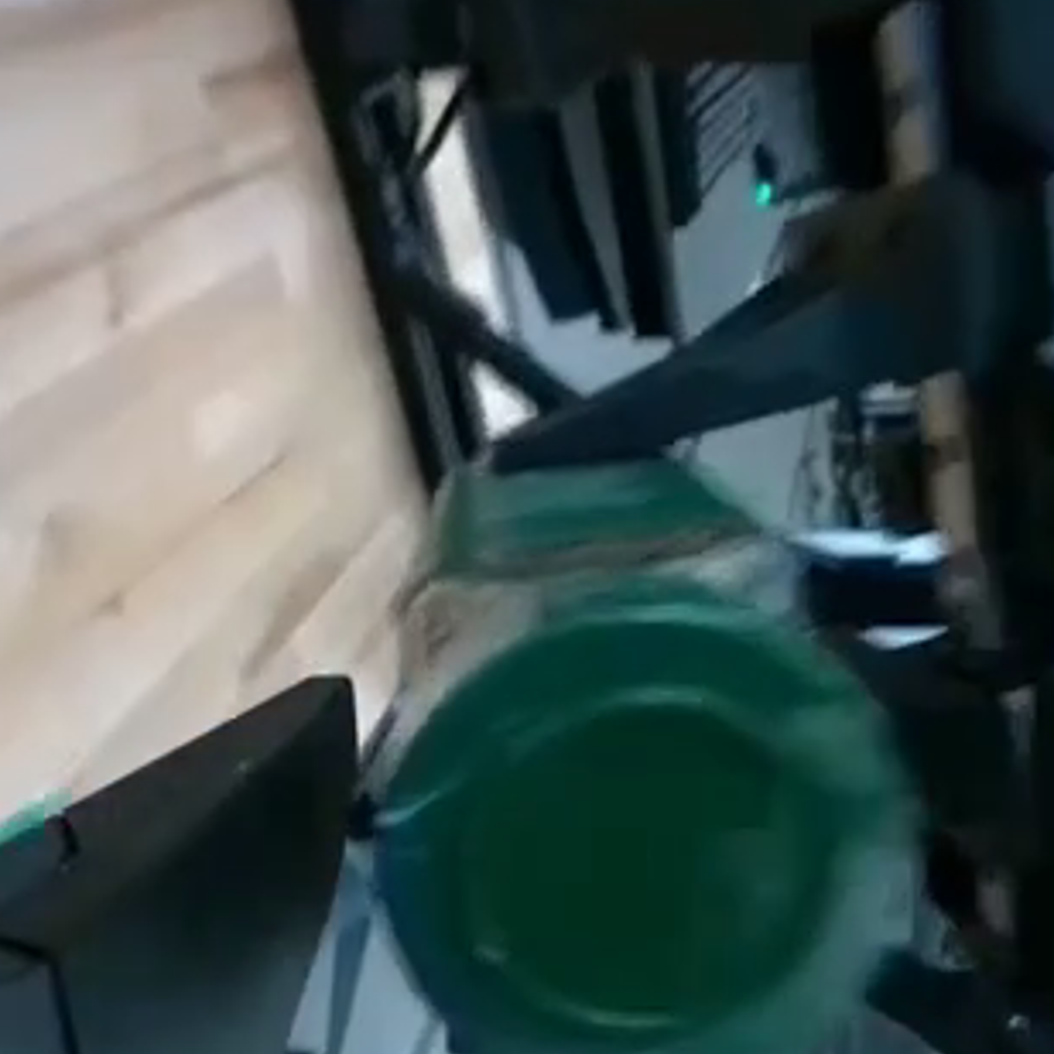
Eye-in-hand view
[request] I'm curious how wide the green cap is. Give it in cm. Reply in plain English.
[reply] Roughly 4.8 centimetres.
